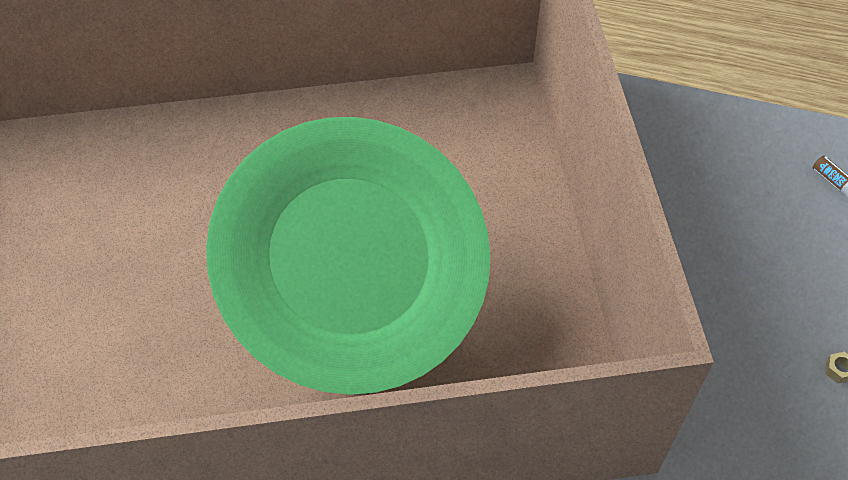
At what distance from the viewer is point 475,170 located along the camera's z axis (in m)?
0.868

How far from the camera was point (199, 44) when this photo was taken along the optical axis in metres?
0.859

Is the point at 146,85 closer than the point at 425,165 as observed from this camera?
No

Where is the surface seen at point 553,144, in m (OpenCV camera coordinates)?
(0.110, -0.081, 0.883)

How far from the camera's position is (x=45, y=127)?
0.895 metres

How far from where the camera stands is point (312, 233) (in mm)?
708

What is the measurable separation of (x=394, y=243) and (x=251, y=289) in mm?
103

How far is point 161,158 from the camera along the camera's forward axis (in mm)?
876

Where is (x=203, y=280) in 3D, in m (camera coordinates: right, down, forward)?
(-0.172, 0.032, 0.809)

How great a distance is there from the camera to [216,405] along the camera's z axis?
2.462ft

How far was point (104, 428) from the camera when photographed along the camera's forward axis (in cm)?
74.1

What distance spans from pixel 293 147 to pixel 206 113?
22.2 centimetres

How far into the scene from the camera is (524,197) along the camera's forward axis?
85.2 centimetres

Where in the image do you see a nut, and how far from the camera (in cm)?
(834, 370), 75.6 cm

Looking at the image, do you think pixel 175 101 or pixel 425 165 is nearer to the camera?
pixel 425 165

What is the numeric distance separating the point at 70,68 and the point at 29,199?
114mm

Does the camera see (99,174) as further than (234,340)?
Yes

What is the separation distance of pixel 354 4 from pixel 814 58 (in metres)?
1.410
